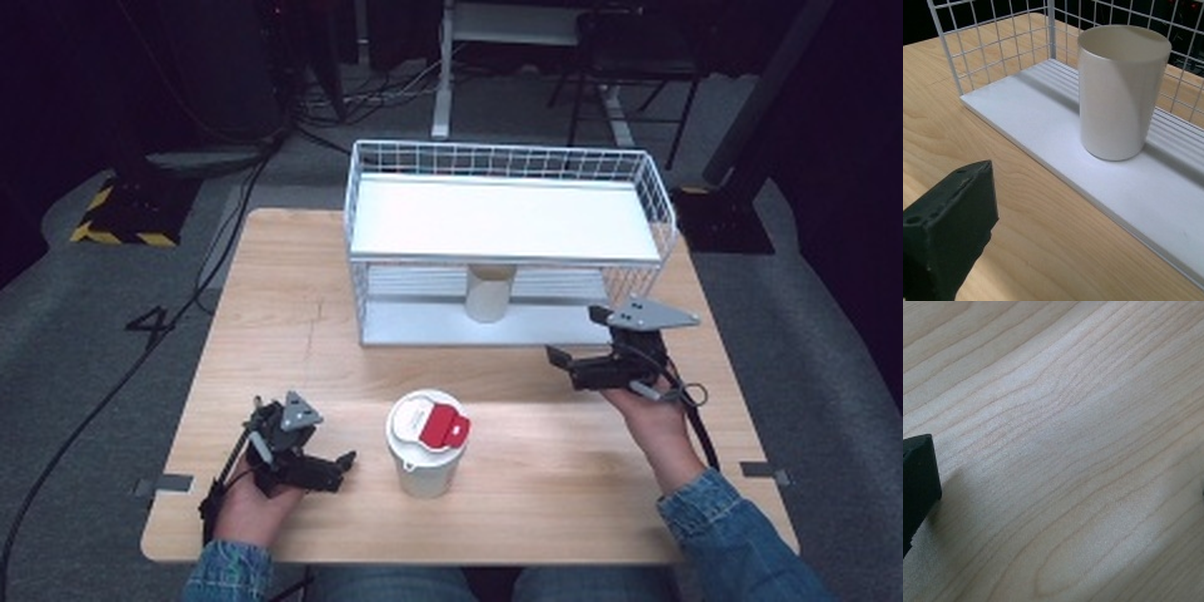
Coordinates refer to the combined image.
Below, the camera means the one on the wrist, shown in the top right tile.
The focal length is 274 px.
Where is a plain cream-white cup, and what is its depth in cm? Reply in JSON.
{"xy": [1120, 94], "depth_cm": 20.5}
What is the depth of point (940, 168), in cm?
26.7
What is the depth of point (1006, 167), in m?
0.272
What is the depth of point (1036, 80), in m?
0.364
